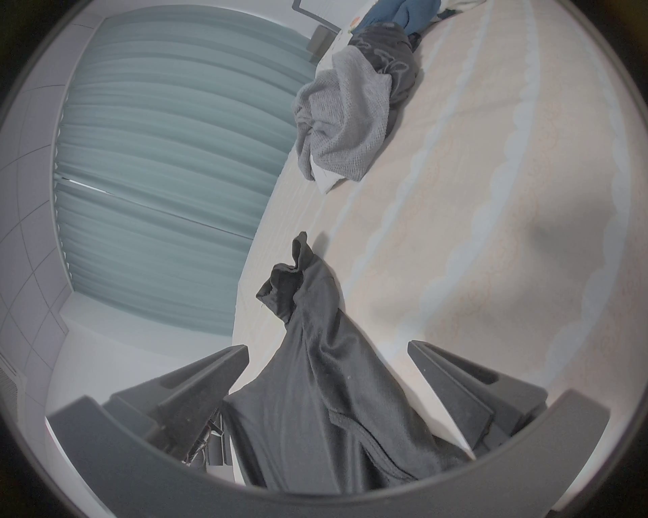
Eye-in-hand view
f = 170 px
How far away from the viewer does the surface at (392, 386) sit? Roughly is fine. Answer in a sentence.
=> From the viewpoint of this photo, the surface at (392, 386) is 0.10 m away.
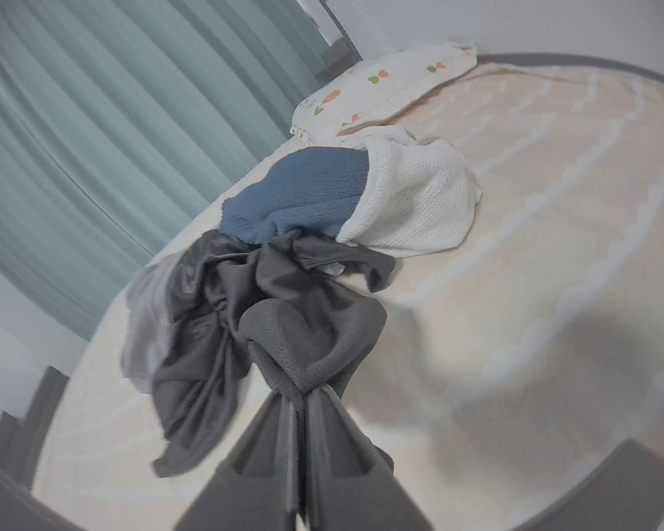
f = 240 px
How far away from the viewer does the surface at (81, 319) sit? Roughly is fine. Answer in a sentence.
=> From the viewpoint of this photo, the surface at (81, 319) is 1.46 m away.
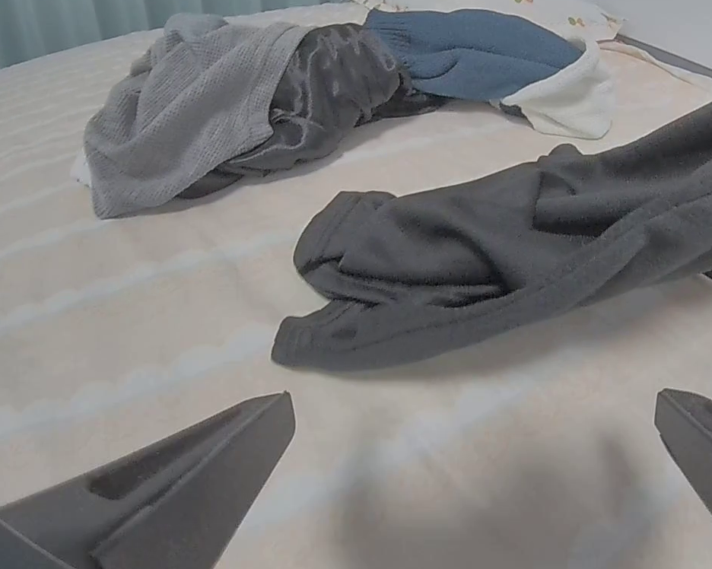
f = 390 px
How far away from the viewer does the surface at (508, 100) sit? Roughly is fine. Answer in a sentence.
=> From the viewpoint of this photo, the surface at (508, 100) is 0.34 m away.
